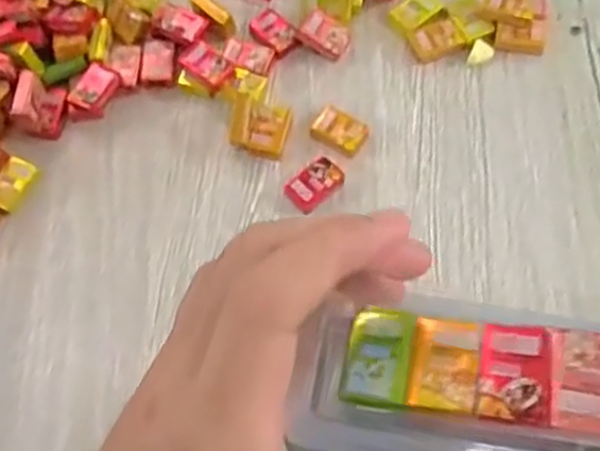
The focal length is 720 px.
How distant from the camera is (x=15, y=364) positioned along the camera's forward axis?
32.7cm

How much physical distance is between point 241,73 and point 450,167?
117 millimetres

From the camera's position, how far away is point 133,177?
0.36 metres

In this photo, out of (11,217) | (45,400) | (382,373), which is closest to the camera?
(382,373)

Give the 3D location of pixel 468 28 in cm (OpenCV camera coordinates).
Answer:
(8.9, -10.4, 38.5)

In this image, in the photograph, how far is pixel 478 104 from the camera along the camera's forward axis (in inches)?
14.71

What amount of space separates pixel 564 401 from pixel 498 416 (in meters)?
0.02

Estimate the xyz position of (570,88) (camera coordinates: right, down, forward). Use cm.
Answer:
(13.8, -7.0, 37.5)

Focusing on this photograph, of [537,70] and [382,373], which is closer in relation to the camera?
[382,373]

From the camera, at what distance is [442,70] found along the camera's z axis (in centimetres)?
38.2

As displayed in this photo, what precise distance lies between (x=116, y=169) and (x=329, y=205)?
0.363 ft

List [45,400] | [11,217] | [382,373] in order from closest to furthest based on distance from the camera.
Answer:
[382,373], [45,400], [11,217]

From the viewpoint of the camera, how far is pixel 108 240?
349 millimetres

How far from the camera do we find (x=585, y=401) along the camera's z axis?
17.7 centimetres

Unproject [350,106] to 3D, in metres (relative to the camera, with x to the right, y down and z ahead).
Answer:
(0.026, -0.061, 0.375)

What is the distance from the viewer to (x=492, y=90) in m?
0.38

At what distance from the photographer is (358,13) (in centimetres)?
39.6

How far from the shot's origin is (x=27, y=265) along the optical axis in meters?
0.34

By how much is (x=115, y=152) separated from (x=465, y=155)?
17.8cm

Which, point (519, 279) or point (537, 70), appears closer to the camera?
point (519, 279)

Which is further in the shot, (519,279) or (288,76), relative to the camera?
(288,76)

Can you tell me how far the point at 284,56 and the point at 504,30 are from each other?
0.12 meters

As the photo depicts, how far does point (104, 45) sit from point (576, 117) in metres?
0.25
